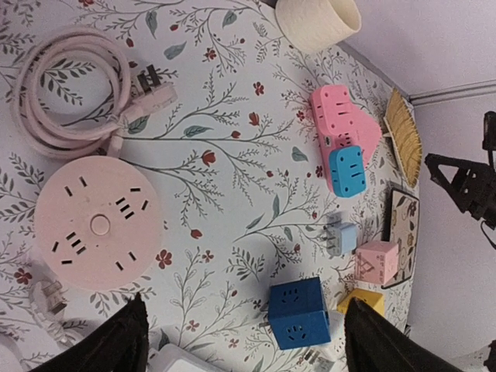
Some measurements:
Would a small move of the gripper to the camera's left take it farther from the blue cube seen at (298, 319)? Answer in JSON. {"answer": "yes"}
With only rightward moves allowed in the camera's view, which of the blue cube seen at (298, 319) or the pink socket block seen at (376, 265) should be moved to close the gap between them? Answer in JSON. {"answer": "the blue cube"}
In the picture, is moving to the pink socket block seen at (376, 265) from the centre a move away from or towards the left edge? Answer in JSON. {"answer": "away from"}
